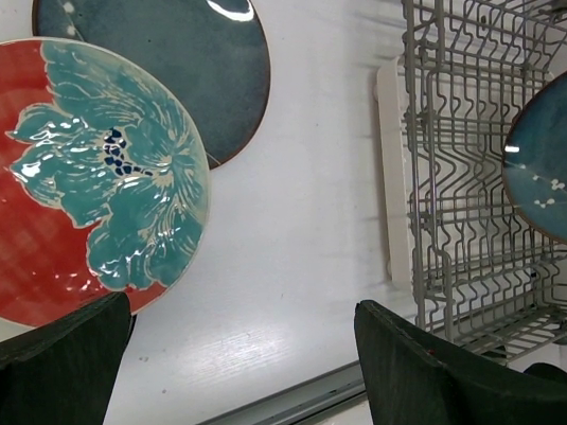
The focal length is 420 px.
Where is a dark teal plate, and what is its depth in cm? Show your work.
Position in the image: (549, 151)
Edge pixels: (549, 84), (549, 235)
Size in the image = 235 - 84 = 151 px
Physical size ≈ 17.5 cm
Depth = focal length · physical size / size in the image = 420 · 17.5 / 151 = 48.7 cm
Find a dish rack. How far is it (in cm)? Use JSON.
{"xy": [500, 290], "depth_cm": 63.2}
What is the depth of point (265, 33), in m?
0.440
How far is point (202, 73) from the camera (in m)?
0.398
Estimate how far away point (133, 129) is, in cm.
33.3
